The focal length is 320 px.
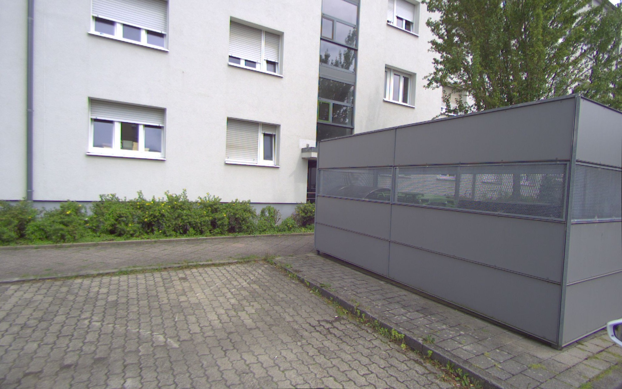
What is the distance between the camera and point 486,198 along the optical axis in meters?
3.53

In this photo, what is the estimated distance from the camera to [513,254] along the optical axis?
3238 millimetres

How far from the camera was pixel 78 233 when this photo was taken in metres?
6.73

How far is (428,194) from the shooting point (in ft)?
13.7

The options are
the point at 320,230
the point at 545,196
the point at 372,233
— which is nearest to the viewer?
the point at 545,196

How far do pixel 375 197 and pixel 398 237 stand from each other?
0.76 meters

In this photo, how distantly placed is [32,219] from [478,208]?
776 cm

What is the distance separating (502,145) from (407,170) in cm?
131

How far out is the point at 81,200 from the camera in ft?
25.0

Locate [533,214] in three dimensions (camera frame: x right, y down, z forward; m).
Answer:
(2.13, 0.16, 3.10)

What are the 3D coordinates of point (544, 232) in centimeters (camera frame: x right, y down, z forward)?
(220, 33, 303)

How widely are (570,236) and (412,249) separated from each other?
1808 mm

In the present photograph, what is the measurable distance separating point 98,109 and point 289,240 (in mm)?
5806

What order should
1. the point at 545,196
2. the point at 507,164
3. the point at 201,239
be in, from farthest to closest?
the point at 201,239
the point at 507,164
the point at 545,196

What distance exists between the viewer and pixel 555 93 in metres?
2.99

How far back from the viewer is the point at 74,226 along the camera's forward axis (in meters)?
6.52

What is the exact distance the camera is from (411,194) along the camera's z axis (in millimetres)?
4509

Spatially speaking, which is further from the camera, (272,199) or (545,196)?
(272,199)

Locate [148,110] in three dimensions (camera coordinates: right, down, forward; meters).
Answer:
(-4.47, -2.26, 8.63)

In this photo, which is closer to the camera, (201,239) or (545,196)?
(545,196)

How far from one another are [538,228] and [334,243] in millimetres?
3551

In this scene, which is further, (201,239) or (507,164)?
(201,239)

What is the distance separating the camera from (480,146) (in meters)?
3.55
